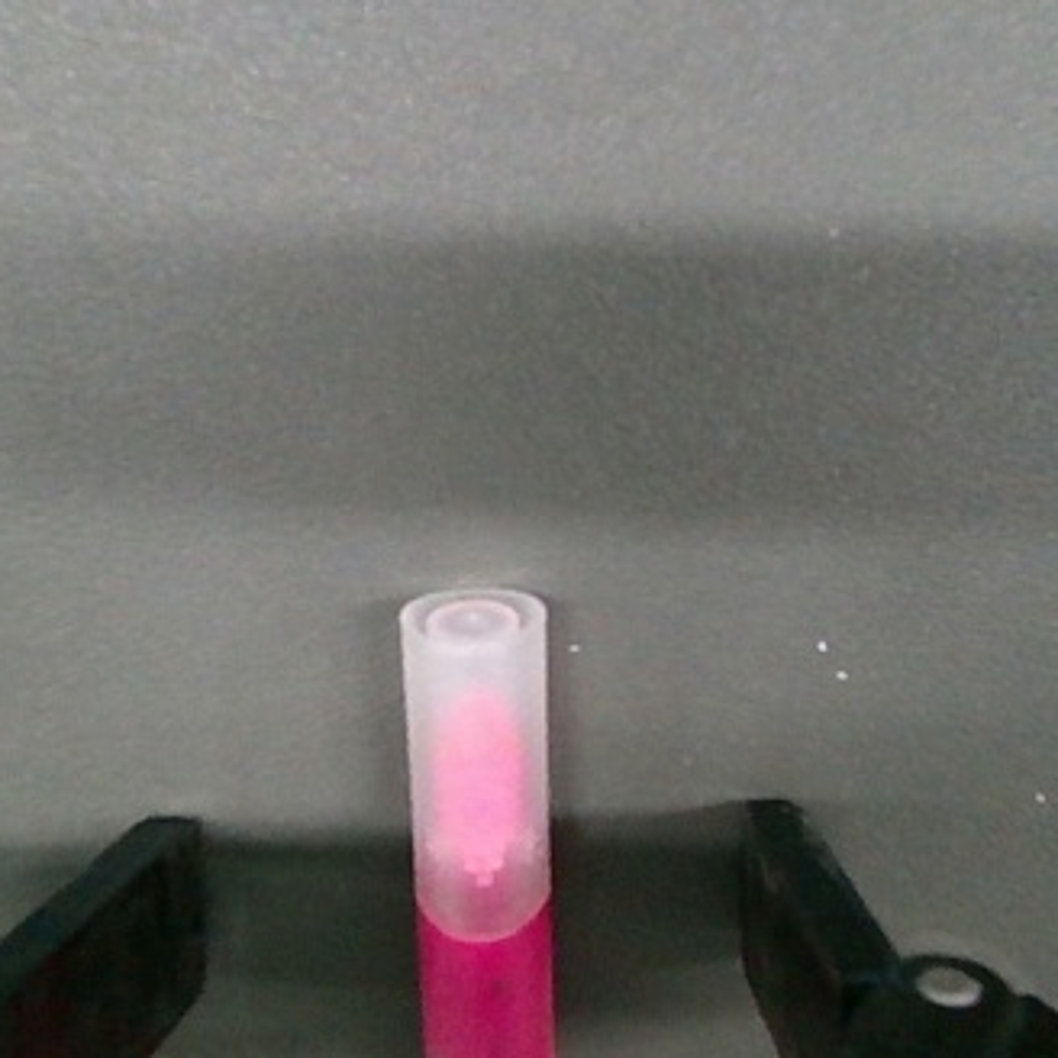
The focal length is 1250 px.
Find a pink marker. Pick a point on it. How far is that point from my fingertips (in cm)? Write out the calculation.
Where the fingertips would meet: at (473, 899), depth ≈ 16.4 cm
Pink marker: at (472, 640), depth ≈ 13.0 cm
Forward = object depth - fingertip depth = 13.0 - 16.4 = -3.4 cm
Right of the fingertips ≈ 0.2 cm
Down from the fingertips ≈ -4.0 cm
Total distance = √(forward² + right² + down²) = √((-3.4)² + 0.2² + (-4.0)²) = 5.3 cm
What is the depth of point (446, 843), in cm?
13.6
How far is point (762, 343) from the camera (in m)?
0.131
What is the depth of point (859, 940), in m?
0.117
